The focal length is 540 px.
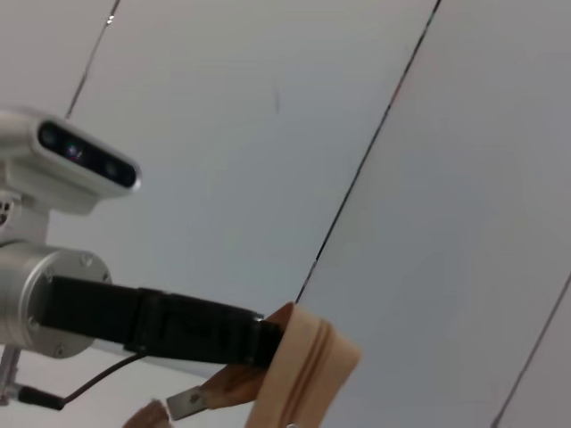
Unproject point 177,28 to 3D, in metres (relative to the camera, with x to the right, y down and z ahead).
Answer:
(-0.149, -0.244, 0.712)

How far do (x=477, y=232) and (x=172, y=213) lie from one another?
41.1 centimetres

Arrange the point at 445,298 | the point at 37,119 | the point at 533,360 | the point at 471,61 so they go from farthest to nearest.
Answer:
the point at 471,61 > the point at 445,298 > the point at 533,360 > the point at 37,119

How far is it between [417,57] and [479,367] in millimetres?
493

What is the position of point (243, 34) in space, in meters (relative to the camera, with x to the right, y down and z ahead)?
(-0.066, -0.247, 0.741)

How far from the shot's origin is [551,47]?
2.084ft

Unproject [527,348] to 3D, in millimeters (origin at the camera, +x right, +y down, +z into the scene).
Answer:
(225, 127, 520)

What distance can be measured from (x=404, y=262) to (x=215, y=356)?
52.7cm

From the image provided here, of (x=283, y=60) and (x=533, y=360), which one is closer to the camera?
(x=533, y=360)

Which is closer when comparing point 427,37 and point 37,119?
point 37,119

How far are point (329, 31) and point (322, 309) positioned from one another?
41.0 centimetres

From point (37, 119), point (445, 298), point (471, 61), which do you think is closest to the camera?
point (37, 119)

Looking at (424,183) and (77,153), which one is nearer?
(77,153)

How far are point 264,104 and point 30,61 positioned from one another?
301 mm

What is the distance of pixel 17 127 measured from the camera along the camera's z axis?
10.36 inches

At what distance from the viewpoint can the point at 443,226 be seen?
0.68 meters

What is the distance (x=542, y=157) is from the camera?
591mm

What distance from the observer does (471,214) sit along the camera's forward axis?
25.32 inches

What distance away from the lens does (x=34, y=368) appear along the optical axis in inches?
26.41

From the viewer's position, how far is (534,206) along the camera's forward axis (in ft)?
1.89

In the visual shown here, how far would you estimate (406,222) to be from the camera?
73.7 centimetres

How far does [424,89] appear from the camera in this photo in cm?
80.8

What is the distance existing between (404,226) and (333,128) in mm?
192
